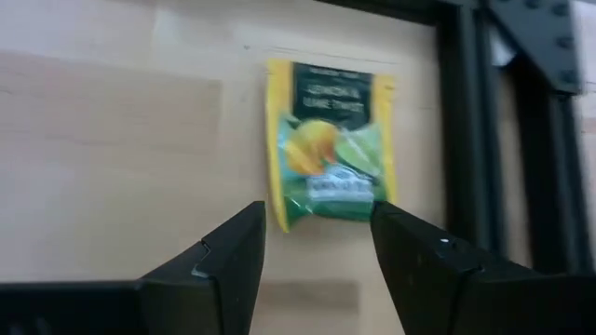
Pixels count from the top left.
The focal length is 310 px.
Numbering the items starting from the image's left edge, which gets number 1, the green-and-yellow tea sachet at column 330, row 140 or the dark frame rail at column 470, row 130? the green-and-yellow tea sachet
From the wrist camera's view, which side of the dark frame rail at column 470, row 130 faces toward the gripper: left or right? left
